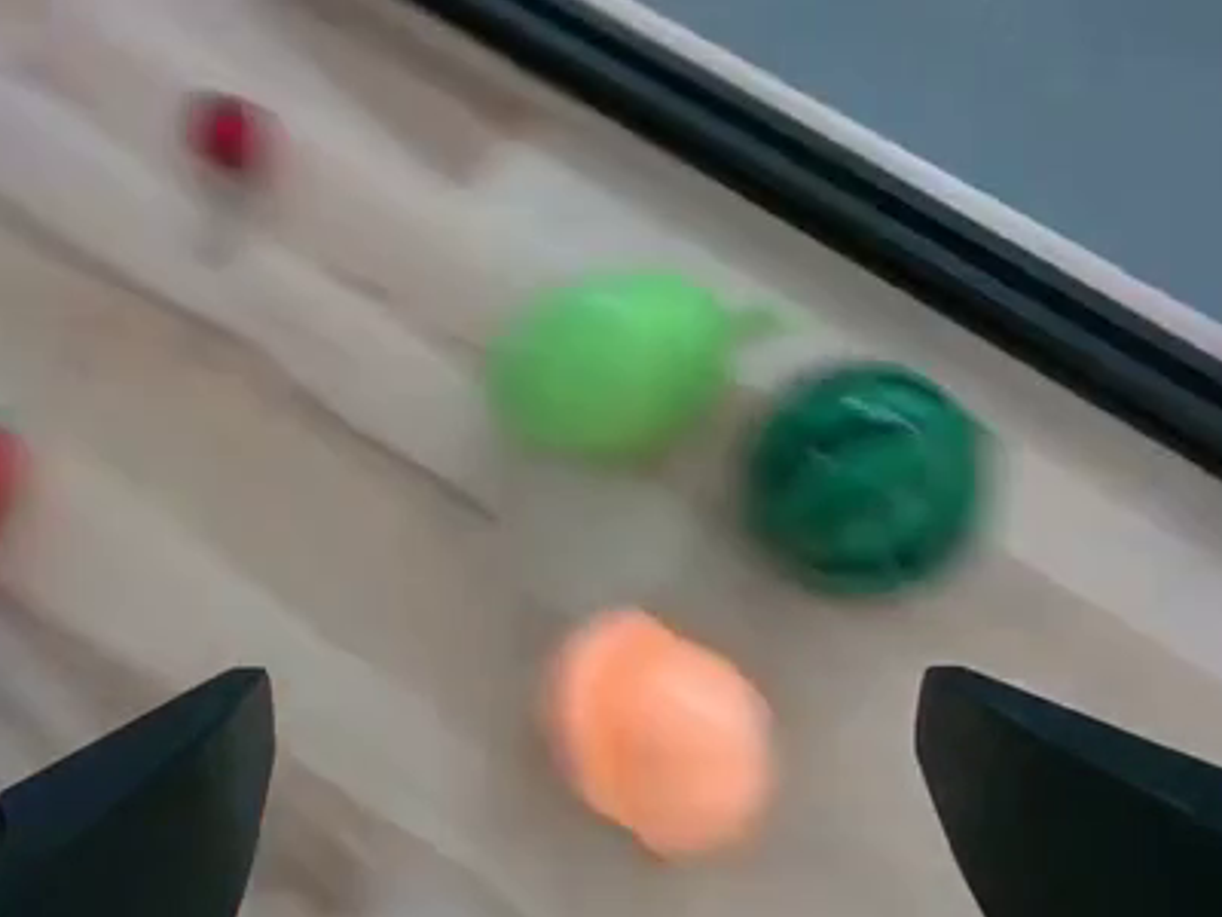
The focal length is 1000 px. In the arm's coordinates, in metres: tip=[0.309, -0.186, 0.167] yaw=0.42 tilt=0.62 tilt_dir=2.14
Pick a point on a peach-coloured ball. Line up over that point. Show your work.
Peach-coloured ball: at (661, 716)
Spot straight below the gripper: (631, 761)
Gap right in the image ~ 0.008 m
Gap up in the image ~ 0.011 m
Image right, in the arm's axes = (cos(yaw), sin(yaw)) = (cos(0.42), sin(0.42)) = (0.913, 0.408)
Image up, in the arm's axes = (-sin(yaw), cos(yaw)) = (-0.408, 0.913)
Move = gap right * image right + gap up * image up = 0.008 * (0.913, 0.408) + 0.011 * (-0.408, 0.913) = (0.003, 0.013) m
Target = tip + move = (0.309, -0.186) + (0.003, 0.013) = (0.312, -0.173) m
Length of the move = sqrt(0.003**2 + 0.013**2) = 0.013 m
Lined up before the move (within 0.02 m)? 0.013 < 0.02, so yes
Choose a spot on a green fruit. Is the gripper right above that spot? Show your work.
Green fruit: at (863, 469)
Spot straight below the gripper: (631, 761)
Gap right in the image ~ 0.056 m
Gap up in the image ~ 0.066 m
Image right, in the arm's axes = (cos(yaw), sin(yaw)) = (cos(0.42), sin(0.42)) = (0.913, 0.408)
Image up, in the arm's axes = (-sin(yaw), cos(yaw)) = (-0.408, 0.913)
Move = gap right * image right + gap up * image up = 0.056 * (0.913, 0.408) + 0.066 * (-0.408, 0.913) = (0.024, 0.083) m
Target = tip + move = (0.309, -0.186) + (0.024, 0.083) = (0.333, -0.103) m
Length of the move = sqrt(0.024**2 + 0.083**2) = 0.086 m
Lined up (within 0.02 m)? 0.086 >= 0.02, so no
